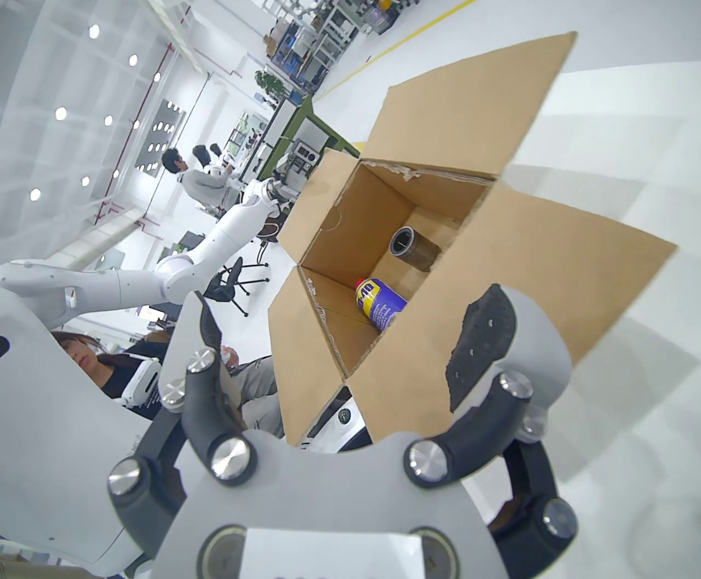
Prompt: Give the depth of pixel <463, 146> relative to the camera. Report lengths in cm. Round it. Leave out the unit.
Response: 25

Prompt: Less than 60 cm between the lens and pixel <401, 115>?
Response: Yes

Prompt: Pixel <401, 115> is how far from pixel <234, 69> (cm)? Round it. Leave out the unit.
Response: 721

